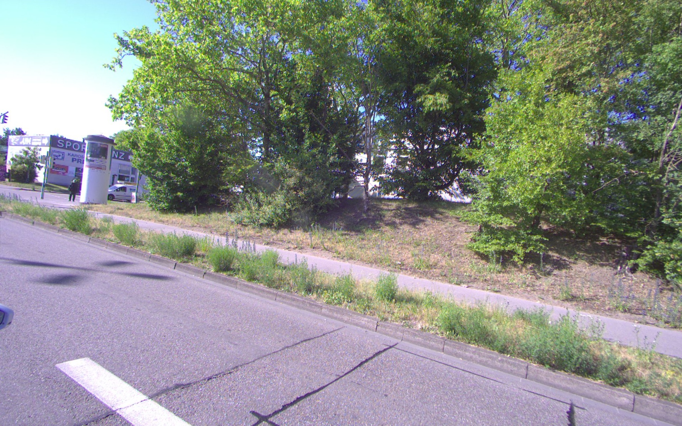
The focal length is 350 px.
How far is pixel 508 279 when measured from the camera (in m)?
8.95

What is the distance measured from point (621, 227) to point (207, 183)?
51.2 ft

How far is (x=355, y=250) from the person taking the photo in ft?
36.8

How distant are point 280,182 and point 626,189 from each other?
11.3 m

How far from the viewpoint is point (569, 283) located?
8.22 meters

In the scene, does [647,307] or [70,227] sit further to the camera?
[70,227]

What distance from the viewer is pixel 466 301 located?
708cm

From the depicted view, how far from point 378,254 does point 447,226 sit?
10.4 feet

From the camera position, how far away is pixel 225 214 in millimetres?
16214

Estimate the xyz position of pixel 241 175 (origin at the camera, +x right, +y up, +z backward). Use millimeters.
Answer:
(-4495, 1989, -15513)

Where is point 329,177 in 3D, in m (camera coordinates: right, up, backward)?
(-0.54, 1.87, -15.05)

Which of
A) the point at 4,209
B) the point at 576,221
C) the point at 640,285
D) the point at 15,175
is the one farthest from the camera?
the point at 15,175

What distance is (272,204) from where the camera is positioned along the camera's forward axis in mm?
13433

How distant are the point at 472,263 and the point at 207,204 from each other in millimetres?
13303

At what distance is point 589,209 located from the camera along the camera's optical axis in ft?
29.0

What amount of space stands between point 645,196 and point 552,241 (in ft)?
8.00

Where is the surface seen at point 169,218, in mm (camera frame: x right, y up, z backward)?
(-7899, 156, -15965)

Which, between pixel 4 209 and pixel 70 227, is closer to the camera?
pixel 70 227

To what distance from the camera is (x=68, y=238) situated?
10.4 metres

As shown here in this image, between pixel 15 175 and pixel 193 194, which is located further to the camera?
pixel 15 175

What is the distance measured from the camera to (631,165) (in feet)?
31.6

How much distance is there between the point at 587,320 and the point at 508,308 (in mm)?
1895

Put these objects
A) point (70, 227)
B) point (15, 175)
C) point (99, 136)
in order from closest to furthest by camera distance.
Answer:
1. point (70, 227)
2. point (99, 136)
3. point (15, 175)
